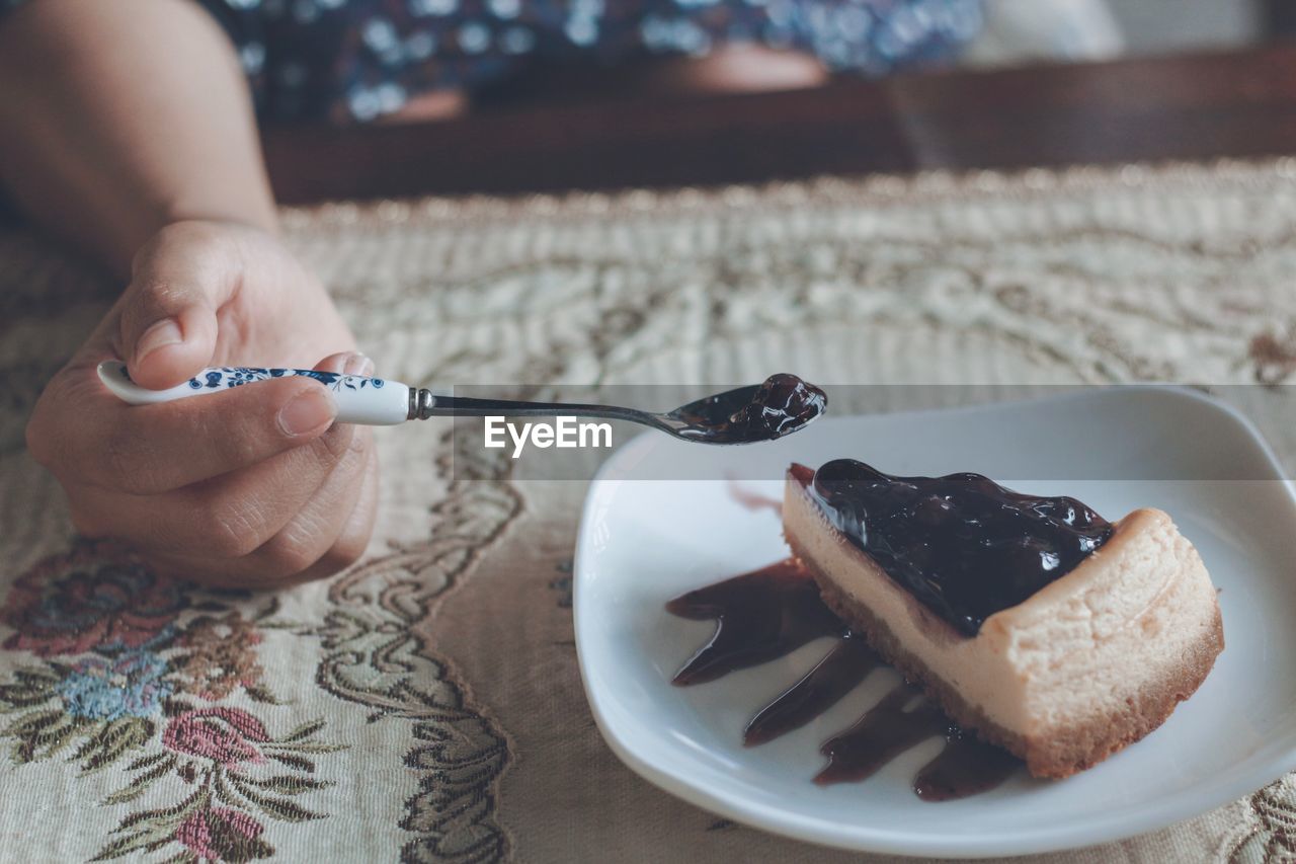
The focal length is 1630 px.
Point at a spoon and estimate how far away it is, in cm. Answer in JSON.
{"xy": [420, 402], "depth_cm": 35.4}
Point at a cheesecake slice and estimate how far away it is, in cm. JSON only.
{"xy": [1013, 604], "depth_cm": 32.5}
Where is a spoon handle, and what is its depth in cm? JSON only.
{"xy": [355, 396], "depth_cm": 34.7}
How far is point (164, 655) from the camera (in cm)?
36.5
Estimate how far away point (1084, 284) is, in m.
0.489
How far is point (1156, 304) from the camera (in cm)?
47.9
